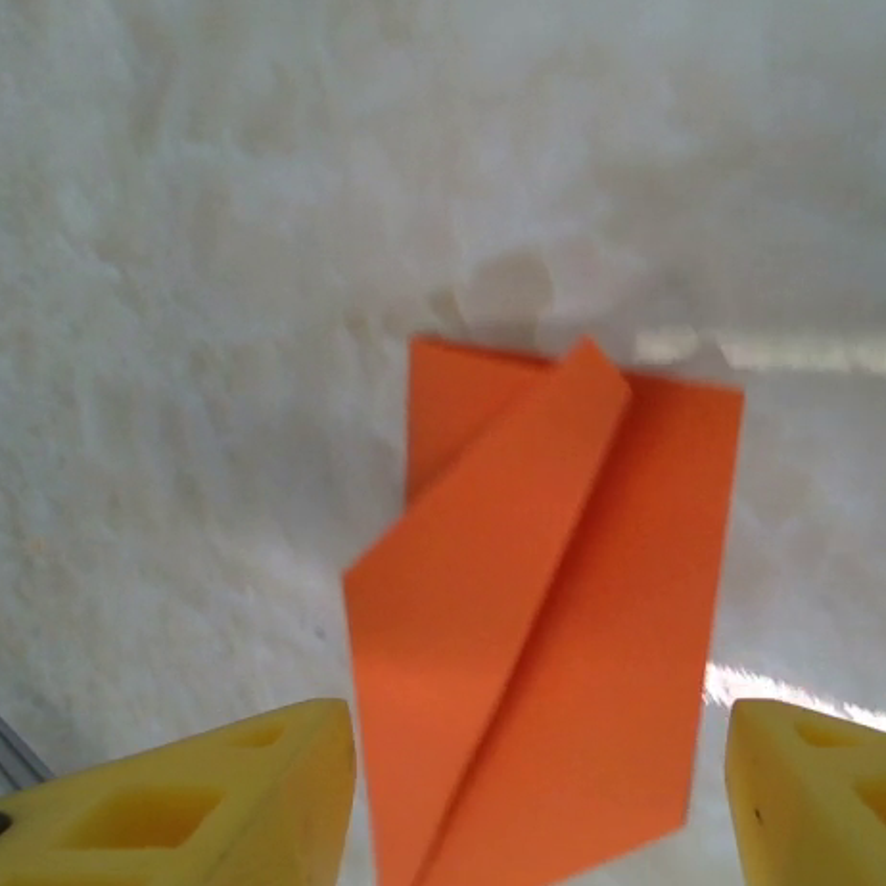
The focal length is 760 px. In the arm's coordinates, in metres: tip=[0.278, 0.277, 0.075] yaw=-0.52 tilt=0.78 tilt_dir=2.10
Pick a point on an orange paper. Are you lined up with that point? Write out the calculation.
Orange paper: at (547, 752)
Going straight down, the gripper lands at: (765, 609)
Error right in the picture ≈ -0.053 m
Error up in the picture ≈ -0.046 m
Picture right, in the arm's axes = (cos(yaw), sin(yaw)) = (cos(-0.52), sin(-0.52)) = (0.868, -0.497)
Picture up, in the arm's axes = (-sin(yaw), cos(yaw)) = (0.497, 0.868)
Move = error right * picture right + error up * picture up = -0.053 * (0.868, -0.497) + (-0.046) * (0.497, 0.868) = (-0.069, -0.014) m
Goal = tip + move = (0.278, 0.277) + (-0.069, -0.014) = (0.209, 0.263) m
Length of the move = sqrt((-0.069)^2 + (-0.014)^2) = 0.070 m
Lined up (within 0.02 m)? 0.070 >= 0.02, so no
